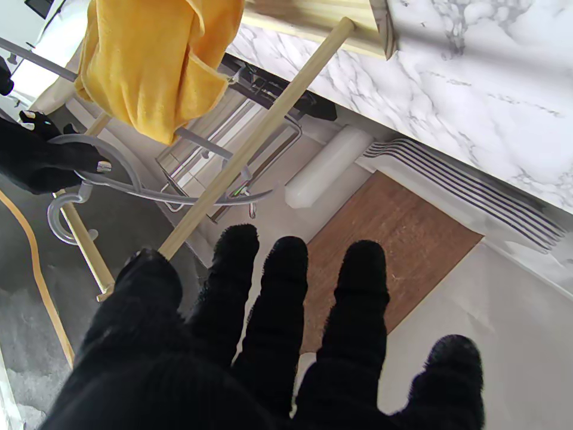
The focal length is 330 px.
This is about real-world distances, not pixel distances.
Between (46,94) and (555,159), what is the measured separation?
1.024 m

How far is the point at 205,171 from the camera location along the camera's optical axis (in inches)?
24.89

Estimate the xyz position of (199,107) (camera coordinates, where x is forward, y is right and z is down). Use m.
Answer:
(0.357, -0.097, -0.119)

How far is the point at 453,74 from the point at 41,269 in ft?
2.760

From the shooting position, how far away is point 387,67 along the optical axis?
36.5 cm

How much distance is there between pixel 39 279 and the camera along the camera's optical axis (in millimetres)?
676

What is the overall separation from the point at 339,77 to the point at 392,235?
222 mm

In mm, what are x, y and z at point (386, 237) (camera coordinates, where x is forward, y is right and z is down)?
(453, 131, 31)

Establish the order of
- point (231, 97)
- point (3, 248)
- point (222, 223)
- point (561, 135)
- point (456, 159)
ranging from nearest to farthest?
point (561, 135)
point (456, 159)
point (222, 223)
point (231, 97)
point (3, 248)

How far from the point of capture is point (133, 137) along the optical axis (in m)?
0.748

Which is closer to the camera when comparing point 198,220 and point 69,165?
point 198,220

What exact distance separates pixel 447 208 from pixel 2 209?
104.3 centimetres

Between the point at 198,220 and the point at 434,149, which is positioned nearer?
the point at 198,220

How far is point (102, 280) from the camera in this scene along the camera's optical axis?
317mm

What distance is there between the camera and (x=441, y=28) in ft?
0.894

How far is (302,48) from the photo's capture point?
45.4 cm

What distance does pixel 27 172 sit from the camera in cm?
32.4

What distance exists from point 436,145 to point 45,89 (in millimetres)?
933

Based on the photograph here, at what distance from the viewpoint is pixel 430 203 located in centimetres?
44.9

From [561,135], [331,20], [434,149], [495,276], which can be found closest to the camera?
[561,135]

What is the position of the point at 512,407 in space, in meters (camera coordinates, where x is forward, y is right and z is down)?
(0.351, 0.229, 0.197)

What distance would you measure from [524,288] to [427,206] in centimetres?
13.7

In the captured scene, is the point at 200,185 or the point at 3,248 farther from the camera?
the point at 3,248
